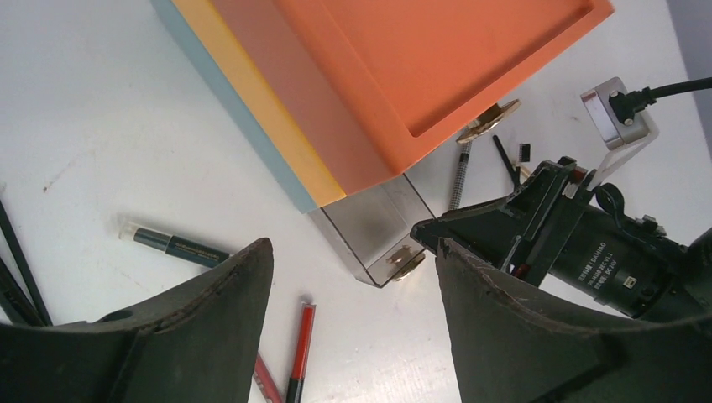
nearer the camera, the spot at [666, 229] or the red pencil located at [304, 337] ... The red pencil located at [304, 337].
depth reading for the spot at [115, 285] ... 29.2cm.
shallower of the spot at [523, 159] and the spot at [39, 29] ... The spot at [39, 29].
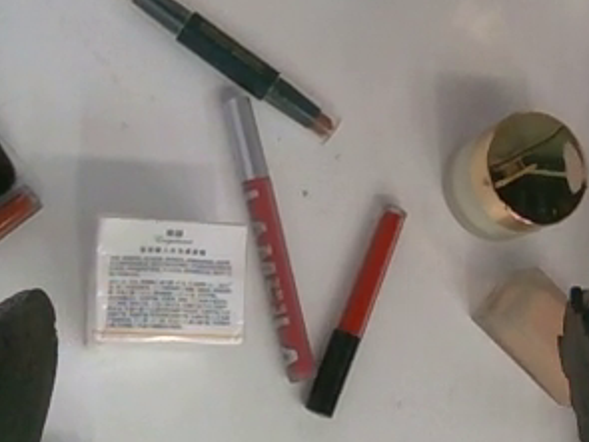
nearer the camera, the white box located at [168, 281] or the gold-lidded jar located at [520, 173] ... The white box.
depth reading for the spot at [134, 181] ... 38.8cm.
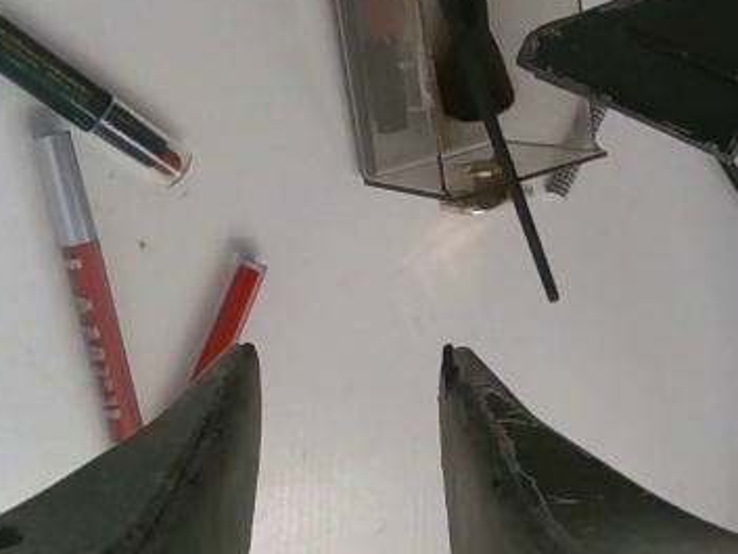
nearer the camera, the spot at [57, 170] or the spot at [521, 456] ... The spot at [521, 456].
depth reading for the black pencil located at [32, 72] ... 29.6cm.
